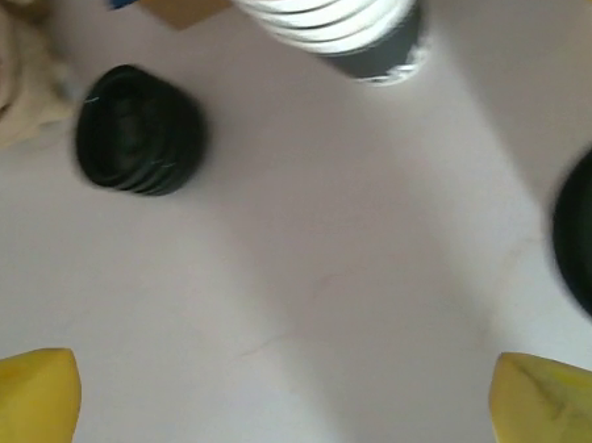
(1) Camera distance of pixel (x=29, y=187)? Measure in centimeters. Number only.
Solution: 47.2
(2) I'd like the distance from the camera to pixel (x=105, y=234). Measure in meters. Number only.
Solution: 0.431
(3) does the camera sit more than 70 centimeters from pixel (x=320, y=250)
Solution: no
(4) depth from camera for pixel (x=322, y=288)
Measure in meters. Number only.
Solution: 0.355
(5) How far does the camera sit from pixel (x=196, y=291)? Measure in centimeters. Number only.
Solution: 39.3
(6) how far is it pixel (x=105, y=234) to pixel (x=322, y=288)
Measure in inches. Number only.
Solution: 7.8
